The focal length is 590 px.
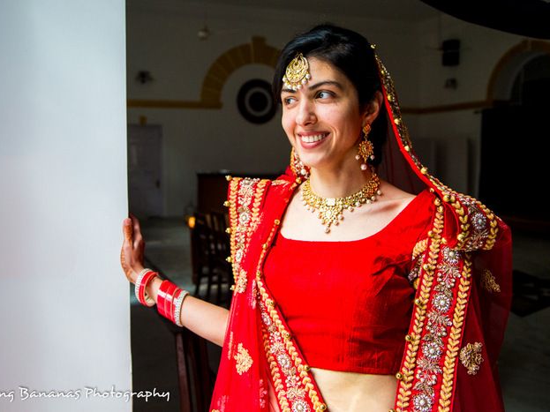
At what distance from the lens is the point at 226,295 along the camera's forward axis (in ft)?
17.8

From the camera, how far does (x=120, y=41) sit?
146cm

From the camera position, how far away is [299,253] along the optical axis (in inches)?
50.8

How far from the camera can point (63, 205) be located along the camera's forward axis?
145 centimetres

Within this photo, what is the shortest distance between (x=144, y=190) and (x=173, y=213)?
679 millimetres

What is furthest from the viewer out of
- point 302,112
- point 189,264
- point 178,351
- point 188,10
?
point 188,10

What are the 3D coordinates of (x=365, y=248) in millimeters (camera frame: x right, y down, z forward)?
(190, 89, 1235)

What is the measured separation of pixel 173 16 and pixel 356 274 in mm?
9930

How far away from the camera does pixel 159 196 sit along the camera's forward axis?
10680mm

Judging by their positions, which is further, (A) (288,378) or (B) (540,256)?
(B) (540,256)

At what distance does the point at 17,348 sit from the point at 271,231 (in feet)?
2.26

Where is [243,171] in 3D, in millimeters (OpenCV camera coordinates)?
(-596, -646, 11076)

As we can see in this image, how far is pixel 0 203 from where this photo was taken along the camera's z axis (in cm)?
139

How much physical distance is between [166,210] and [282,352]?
380 inches

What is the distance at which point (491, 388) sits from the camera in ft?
4.04

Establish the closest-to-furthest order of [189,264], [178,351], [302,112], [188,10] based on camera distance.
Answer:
[302,112] → [178,351] → [189,264] → [188,10]

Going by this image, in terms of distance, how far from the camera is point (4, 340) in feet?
4.66

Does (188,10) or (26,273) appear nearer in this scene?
(26,273)

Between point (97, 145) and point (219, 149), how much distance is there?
948 centimetres

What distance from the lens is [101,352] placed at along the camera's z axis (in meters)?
1.52

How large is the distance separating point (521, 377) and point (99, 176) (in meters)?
3.17

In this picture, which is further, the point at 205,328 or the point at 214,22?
the point at 214,22

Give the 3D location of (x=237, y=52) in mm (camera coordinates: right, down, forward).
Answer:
(-678, -2809, 10794)
